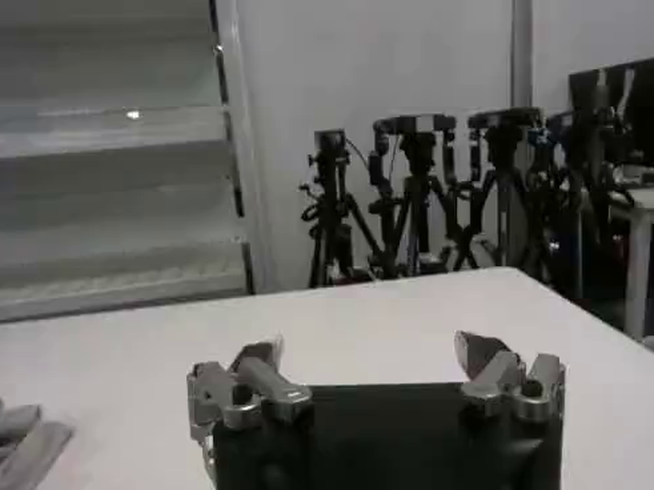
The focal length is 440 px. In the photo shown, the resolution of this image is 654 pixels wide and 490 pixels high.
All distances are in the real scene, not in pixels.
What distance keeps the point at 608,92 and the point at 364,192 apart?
93.7 cm

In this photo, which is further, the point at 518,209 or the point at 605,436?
the point at 518,209

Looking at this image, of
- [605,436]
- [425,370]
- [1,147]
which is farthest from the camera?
[1,147]

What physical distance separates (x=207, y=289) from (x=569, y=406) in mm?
913

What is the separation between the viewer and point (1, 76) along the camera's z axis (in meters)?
1.361

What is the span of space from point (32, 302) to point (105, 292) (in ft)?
0.542

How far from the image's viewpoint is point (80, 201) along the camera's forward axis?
1.419 metres

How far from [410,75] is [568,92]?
68.5 cm

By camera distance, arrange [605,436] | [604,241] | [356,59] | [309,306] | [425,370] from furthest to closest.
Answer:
[356,59] > [604,241] > [309,306] > [425,370] > [605,436]

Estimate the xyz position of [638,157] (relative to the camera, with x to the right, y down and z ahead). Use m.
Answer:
(1.095, -0.307, 1.462)

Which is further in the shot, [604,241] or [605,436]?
[604,241]

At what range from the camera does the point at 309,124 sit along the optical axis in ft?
5.372

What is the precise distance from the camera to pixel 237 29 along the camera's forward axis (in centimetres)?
142.2

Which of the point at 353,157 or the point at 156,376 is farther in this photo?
the point at 353,157

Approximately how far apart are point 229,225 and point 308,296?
818mm

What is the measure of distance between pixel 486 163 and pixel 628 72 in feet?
1.806

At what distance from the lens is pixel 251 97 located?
5.187 ft

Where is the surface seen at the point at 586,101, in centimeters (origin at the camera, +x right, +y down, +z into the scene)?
(101.9, -56.2, 165.4)

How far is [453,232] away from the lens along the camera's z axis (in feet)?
4.559

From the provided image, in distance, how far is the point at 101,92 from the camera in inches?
55.05

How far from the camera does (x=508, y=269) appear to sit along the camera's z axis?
2.461ft

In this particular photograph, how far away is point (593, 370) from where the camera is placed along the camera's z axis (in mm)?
421

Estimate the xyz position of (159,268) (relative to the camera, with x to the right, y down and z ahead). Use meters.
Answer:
(-0.464, 0.065, 1.263)
